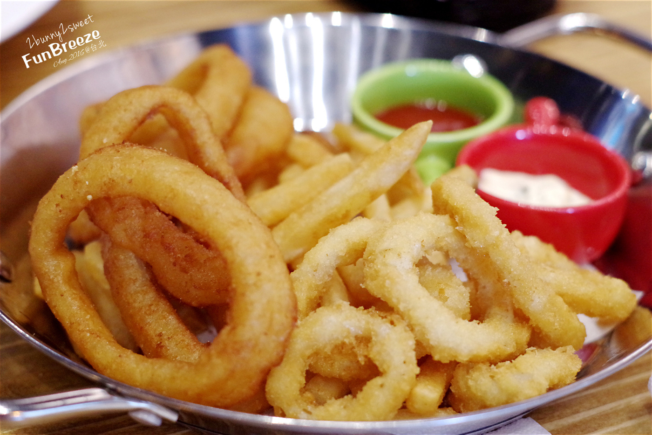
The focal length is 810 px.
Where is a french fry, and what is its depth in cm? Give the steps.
Pixel: (350, 192)
Endpoints: (281, 249), (431, 123)
Size in pixels = √((431 − 281)² + (249 − 123)²) = 196 px
Actual size ≈ 6.3 cm
Distance from the camera = focal length × actual size ÷ size in pixels = 810 × 6.3 ÷ 196 = 26.0 cm
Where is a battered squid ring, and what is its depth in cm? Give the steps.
Pixel: (200, 213)
Endpoints: (62, 176), (269, 368)
Size in pixels = √((269 − 62)² + (368 − 176)²) = 282 px
Actual size ≈ 8.0 cm
Distance from the camera = focal length × actual size ÷ size in pixels = 810 × 8.0 ÷ 282 = 23.0 cm
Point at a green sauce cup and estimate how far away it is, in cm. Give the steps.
Pixel: (433, 89)
Endpoints: (353, 95), (512, 115)
Size in pixels = √((512 − 353)² + (115 − 95)²) = 160 px
Actual size ≈ 7.5 cm
Distance from the camera = focal length × actual size ÷ size in pixels = 810 × 7.5 ÷ 160 = 38.0 cm
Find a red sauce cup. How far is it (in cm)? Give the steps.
Pixel: (561, 162)
Endpoints: (499, 130), (616, 234)
Size in pixels = √((616 − 499)² + (234 − 130)²) = 157 px
Actual size ≈ 6.3 cm
Distance from the camera = focal length × actual size ÷ size in pixels = 810 × 6.3 ÷ 157 = 32.5 cm
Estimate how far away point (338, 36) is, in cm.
40.8
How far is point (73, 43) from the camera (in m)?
0.32
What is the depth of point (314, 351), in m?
0.23
